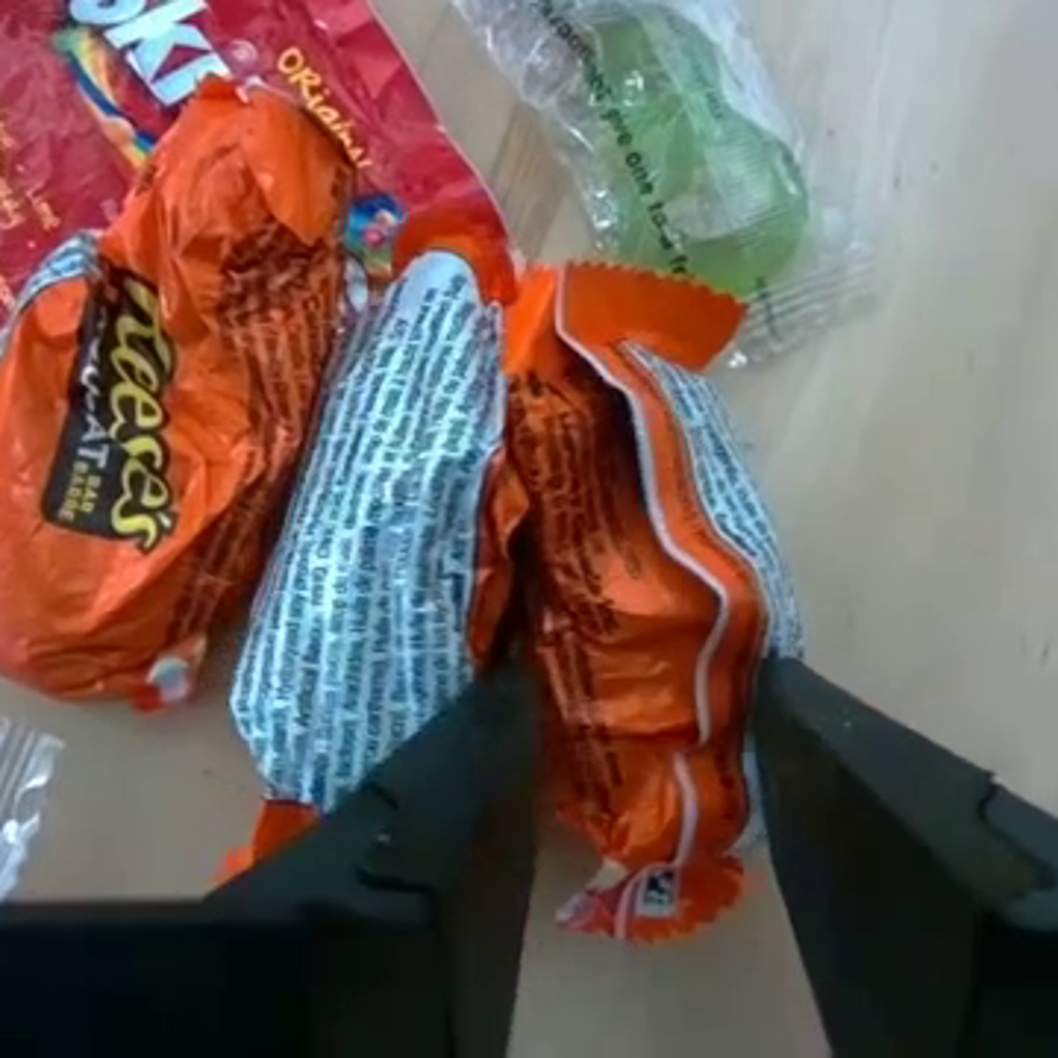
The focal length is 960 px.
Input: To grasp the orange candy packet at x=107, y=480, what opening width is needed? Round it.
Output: I'd say 3cm.
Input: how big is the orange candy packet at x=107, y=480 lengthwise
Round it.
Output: Approximately 7cm.
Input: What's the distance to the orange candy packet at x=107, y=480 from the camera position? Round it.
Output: The depth is 10cm.
